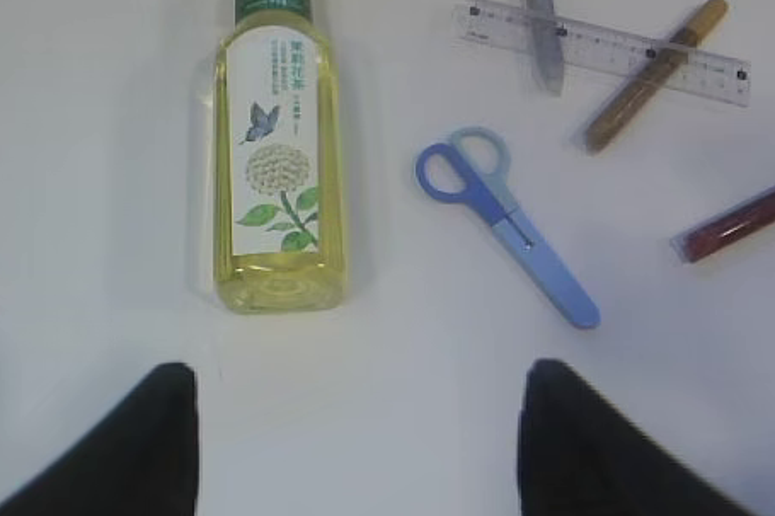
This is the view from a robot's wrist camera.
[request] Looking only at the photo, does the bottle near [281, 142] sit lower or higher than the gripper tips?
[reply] higher
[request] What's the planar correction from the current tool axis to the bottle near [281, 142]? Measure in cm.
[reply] left: 3.2; down: 4.1
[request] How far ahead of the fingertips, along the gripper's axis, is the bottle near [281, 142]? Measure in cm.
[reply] 26.4
